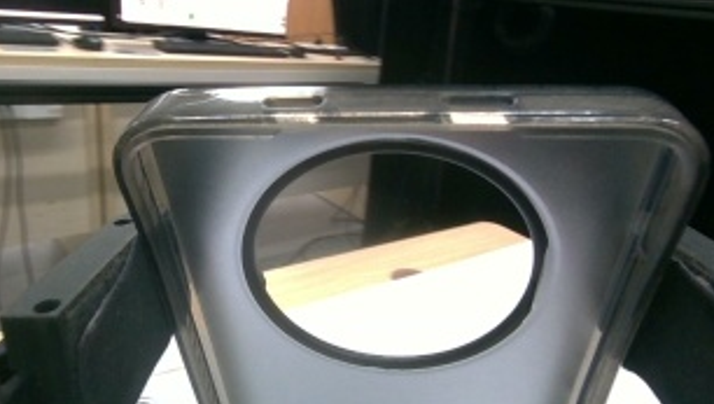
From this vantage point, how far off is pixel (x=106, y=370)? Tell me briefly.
Looks like 69 millimeters.
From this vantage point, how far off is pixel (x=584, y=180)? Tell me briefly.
Looks like 68 millimeters.
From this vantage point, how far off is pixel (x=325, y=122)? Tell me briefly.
Looks like 67 millimeters.
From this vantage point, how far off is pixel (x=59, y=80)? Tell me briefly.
Looks like 914 millimeters.
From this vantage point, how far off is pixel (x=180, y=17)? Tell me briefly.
Looks like 1679 millimeters.
